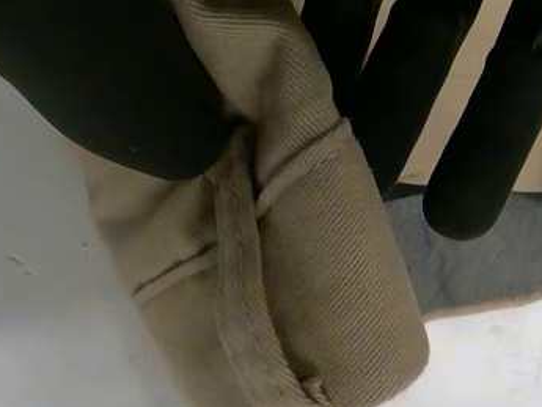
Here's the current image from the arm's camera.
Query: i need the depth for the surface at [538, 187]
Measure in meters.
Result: Approximately 0.229 m
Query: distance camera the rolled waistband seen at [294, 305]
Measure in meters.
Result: Approximately 0.097 m
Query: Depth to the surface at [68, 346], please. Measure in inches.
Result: Approximately 5.9 in
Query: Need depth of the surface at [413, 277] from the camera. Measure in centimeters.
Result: Approximately 20.6 cm
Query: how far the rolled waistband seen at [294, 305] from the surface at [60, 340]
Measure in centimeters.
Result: Approximately 7.8 cm
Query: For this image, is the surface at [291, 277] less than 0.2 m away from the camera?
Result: Yep
